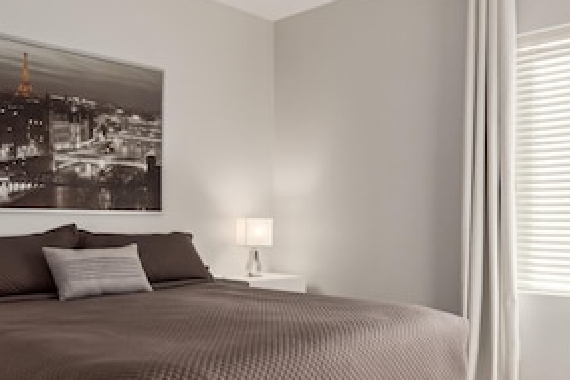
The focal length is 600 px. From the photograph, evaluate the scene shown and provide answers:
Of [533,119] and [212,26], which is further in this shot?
[212,26]

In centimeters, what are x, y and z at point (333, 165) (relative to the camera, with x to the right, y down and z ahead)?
(35, -18, 458)

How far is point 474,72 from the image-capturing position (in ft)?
12.1

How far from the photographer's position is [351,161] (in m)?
4.47

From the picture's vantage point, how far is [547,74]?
3.65m

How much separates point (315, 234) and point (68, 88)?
2130 millimetres

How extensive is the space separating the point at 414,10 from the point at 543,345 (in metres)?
2.26

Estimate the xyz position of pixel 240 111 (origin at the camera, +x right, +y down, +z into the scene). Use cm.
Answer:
(-37, -61, 475)

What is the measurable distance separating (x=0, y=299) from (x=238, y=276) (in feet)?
6.94

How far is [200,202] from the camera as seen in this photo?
4.38m

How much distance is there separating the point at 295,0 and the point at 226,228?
5.92 feet

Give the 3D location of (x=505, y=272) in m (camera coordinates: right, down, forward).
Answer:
(1.24, 0.47, 3.50)

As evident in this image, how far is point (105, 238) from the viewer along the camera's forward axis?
3.46 meters

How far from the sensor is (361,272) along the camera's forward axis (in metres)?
4.37

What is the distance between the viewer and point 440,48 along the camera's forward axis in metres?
4.02

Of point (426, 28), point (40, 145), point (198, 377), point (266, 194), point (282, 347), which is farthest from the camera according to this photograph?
point (266, 194)

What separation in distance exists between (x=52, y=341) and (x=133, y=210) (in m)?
2.11

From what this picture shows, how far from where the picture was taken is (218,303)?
2748 mm

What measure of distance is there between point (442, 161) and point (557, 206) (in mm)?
734

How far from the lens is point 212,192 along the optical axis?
448 centimetres

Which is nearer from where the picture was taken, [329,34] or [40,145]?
[40,145]

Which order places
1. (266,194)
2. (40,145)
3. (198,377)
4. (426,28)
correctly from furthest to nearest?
(266,194) → (426,28) → (40,145) → (198,377)

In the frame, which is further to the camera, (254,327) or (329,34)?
(329,34)
